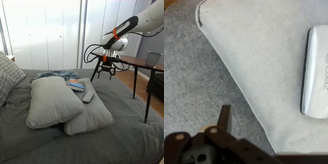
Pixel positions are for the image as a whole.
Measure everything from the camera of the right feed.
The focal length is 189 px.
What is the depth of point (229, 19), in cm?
34.9
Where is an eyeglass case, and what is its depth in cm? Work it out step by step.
Position in the image: (324, 72)
Edges: (317, 118), (327, 24)
Size in pixels = √((327 − 317)² + (118 − 24)²) = 95 px
Real size ≈ 16.0 cm
Depth = focal length × real size ÷ size in pixels = 189 × 16.0 ÷ 95 = 31.8 cm
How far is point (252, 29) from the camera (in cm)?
34.3
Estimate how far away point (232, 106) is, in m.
0.53
